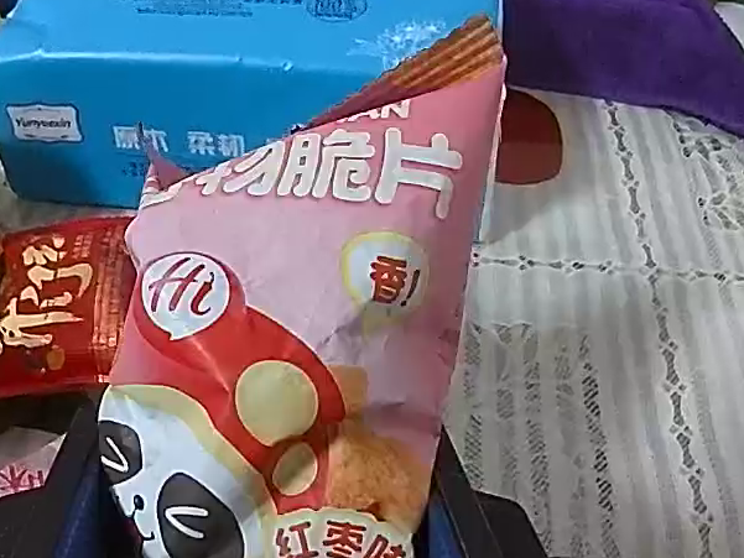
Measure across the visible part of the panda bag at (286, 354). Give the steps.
Actual span ~ 4.3 cm
Edges: (121, 337), (452, 373)
Span in the image = sqrt((452 - 121)**2 + (373 - 337)**2) = 333 px
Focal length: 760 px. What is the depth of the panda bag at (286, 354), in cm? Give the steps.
Distance = focal length * actual span / span in the image = 760 * 4.3 / 333 = 9.8 cm
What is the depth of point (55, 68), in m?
0.211
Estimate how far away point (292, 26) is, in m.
0.201
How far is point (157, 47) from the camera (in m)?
0.203
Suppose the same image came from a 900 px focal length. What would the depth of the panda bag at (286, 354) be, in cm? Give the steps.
Distance = focal length * actual span / span in the image = 900 * 4.3 / 333 = 11.6 cm
